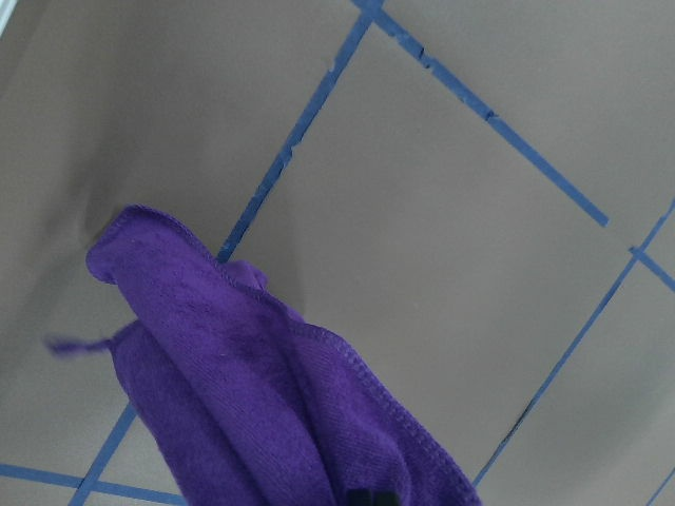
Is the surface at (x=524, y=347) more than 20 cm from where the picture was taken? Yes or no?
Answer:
yes
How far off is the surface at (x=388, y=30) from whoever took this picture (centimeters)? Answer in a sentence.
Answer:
The surface at (x=388, y=30) has a depth from the camera of 33.5 cm.
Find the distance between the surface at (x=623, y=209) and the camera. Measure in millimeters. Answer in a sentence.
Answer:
The depth of the surface at (x=623, y=209) is 495 mm.
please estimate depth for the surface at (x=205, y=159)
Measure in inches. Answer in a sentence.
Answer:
Seen from the camera, the surface at (x=205, y=159) lies at a depth of 12.6 in.
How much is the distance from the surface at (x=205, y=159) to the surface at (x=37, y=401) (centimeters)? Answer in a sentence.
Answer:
The distance from the surface at (x=205, y=159) to the surface at (x=37, y=401) is 20.2 cm.
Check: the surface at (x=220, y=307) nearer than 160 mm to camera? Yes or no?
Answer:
no
